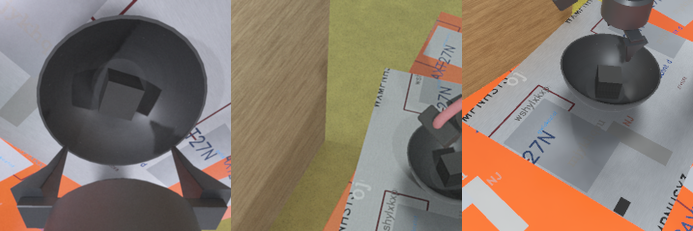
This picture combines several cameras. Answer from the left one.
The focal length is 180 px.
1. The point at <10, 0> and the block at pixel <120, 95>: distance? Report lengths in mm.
162mm.
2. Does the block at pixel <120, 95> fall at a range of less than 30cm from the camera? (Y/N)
Y.
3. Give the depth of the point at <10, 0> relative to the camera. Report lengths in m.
0.202m.
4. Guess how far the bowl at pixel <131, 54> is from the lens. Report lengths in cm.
23.6cm.
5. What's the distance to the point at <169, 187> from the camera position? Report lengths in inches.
16.1in.
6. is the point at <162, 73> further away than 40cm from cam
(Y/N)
N.
